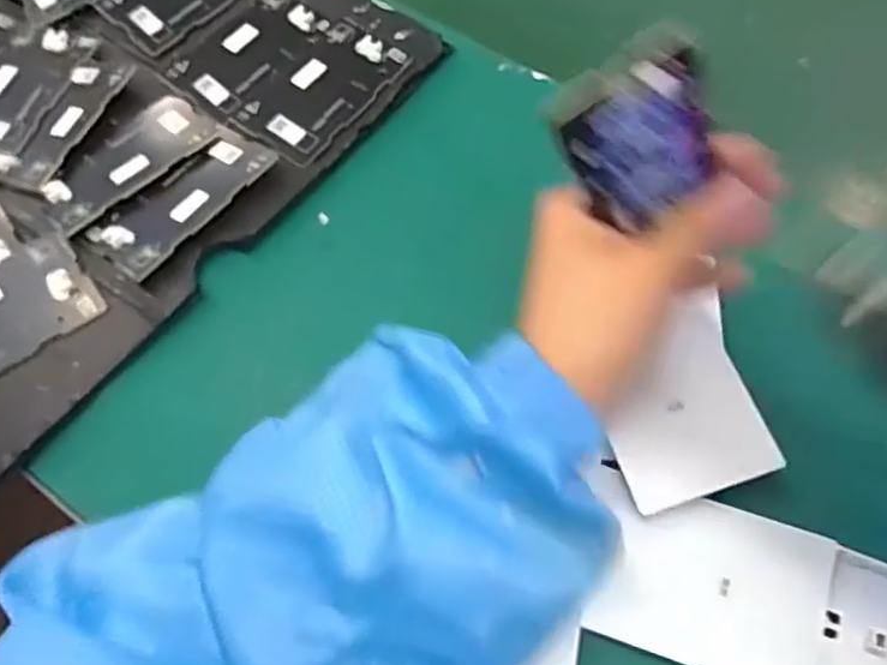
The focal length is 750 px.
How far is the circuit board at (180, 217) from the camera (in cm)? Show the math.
Edges: (112, 266), (253, 142)
Real size ≈ 10.2 cm
Size in the image = √((253 - 112)² + (266 - 142)²) = 188 px
Distance = focal length × real size / size in the image = 750 × 10.2 / 188 = 40.7 cm
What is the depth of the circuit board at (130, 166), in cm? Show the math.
Edges: (49, 216), (202, 113)
Real size ≈ 10.3 cm
Size in the image = √((202 - 49)² + (216 - 113)²) = 184 px
Distance = focal length × real size / size in the image = 750 × 10.3 / 184 = 42.0 cm
